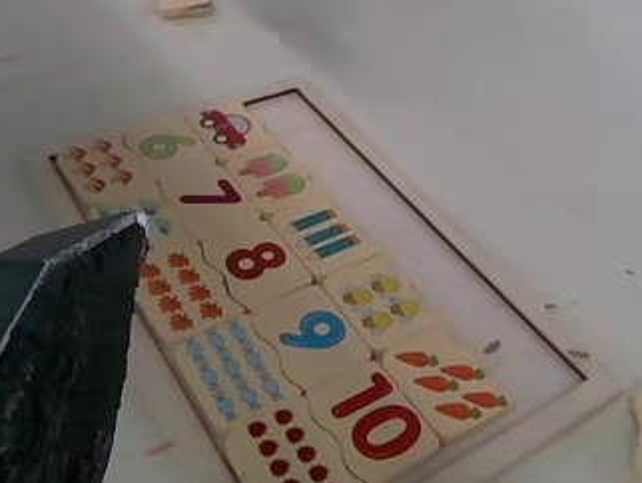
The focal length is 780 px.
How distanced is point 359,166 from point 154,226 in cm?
8.7

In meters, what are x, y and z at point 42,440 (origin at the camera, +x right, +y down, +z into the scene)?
(-0.024, 0.017, 0.070)

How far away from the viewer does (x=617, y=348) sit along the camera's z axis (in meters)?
0.26

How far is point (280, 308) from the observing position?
0.839 feet

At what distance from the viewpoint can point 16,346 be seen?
0.07 metres

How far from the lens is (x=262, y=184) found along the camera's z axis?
0.30 metres

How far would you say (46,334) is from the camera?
72 mm

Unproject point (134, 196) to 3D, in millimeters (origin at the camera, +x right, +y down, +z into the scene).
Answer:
(-68, -16, 288)

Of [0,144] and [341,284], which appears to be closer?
[341,284]

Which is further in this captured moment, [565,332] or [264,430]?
[565,332]

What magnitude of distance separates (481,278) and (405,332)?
0.04 m

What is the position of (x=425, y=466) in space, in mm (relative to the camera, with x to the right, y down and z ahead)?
(29, 62, 221)

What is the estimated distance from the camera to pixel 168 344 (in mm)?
243

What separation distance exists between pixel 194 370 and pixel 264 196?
0.266 ft

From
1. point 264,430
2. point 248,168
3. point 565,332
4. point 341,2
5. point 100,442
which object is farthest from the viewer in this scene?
point 341,2

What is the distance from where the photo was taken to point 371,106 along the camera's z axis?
34.9cm

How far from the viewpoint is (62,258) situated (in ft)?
0.26

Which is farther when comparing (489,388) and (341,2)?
(341,2)

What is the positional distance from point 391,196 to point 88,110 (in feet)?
0.44

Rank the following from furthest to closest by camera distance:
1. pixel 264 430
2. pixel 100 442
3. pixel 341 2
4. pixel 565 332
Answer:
pixel 341 2
pixel 565 332
pixel 264 430
pixel 100 442

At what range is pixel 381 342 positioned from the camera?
249 millimetres

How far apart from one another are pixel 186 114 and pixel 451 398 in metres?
0.17

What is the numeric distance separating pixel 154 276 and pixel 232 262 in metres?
0.03
